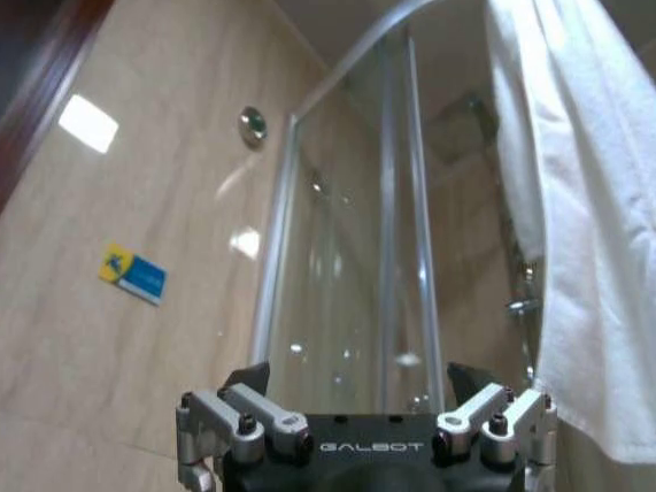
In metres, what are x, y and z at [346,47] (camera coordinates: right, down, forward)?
(0.071, -0.558, 1.409)

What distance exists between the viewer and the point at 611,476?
97.0 cm

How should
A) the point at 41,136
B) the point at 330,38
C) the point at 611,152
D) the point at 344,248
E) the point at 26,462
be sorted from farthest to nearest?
the point at 330,38, the point at 344,248, the point at 41,136, the point at 26,462, the point at 611,152

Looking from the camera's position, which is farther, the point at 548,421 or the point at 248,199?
the point at 248,199

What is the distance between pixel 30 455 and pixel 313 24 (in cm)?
121.3

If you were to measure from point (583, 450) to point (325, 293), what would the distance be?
81.9 centimetres

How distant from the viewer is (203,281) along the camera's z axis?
2.835 ft

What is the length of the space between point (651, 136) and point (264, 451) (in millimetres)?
645

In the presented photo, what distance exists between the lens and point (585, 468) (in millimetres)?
1019

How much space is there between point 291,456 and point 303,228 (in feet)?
3.135

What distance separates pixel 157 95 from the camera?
0.914 meters

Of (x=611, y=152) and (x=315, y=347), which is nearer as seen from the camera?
(x=611, y=152)

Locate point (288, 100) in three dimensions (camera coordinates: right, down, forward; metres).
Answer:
(-0.130, -0.366, 1.268)

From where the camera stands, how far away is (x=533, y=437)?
0.141 metres

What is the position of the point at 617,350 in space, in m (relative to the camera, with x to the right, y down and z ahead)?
(0.369, 0.099, 0.460)

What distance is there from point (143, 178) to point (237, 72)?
0.431 m

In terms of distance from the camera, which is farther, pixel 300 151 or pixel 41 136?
pixel 300 151

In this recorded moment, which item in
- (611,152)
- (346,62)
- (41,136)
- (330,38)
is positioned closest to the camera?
(611,152)

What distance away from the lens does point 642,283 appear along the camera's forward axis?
43.8cm

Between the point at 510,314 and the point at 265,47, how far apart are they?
3.590ft

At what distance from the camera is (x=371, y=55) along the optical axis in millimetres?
1017

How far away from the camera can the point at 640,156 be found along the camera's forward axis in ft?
1.685

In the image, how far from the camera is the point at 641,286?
1.443 ft
